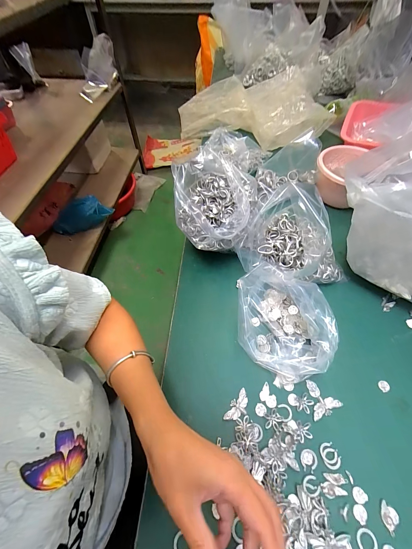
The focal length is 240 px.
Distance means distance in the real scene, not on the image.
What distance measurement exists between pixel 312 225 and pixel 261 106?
482mm

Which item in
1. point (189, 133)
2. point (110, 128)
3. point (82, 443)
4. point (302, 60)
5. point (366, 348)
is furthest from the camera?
point (110, 128)

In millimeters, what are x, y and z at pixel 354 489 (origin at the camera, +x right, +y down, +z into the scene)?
(178, 258, 288)

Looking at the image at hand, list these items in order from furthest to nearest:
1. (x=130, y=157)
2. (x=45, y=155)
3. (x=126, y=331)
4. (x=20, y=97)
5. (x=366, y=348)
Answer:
(x=130, y=157) → (x=20, y=97) → (x=45, y=155) → (x=366, y=348) → (x=126, y=331)

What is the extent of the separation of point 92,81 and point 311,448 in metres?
1.581

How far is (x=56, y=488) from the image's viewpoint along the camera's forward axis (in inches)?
6.79

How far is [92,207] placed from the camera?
1.119m

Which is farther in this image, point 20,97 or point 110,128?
point 110,128

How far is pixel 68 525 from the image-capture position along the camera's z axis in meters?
0.191

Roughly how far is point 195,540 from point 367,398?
293 millimetres

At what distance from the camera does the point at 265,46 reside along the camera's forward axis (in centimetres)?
84.0

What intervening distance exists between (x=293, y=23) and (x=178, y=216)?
917 mm

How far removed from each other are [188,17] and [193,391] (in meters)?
1.855

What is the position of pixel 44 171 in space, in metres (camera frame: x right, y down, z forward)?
(-0.655, -0.419, 0.970)

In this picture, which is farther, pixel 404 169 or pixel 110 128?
pixel 110 128

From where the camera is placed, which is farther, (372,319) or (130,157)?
(130,157)

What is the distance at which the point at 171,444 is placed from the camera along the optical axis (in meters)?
0.202

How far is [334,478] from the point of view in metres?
0.294

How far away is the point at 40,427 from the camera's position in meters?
0.175

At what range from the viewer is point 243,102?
0.711m

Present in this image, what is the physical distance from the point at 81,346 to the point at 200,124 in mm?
674

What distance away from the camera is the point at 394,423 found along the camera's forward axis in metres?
0.327

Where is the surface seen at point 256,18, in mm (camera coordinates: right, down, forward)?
(179, -904, 847)
